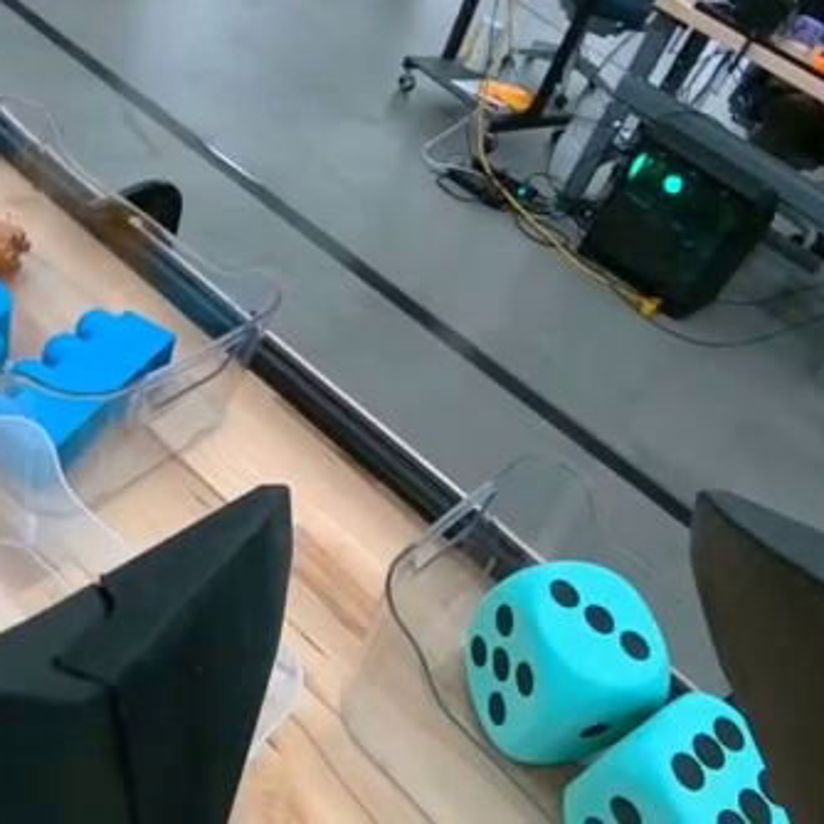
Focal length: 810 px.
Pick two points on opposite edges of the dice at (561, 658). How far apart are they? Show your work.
Real span ≈ 10.6 cm
Endpoints: (475, 702), (652, 614)
Span in pixels = √((652 - 475)² + (702 - 614)²) = 198 px
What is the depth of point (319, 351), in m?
2.038
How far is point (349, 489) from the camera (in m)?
0.533
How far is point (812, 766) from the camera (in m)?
0.079
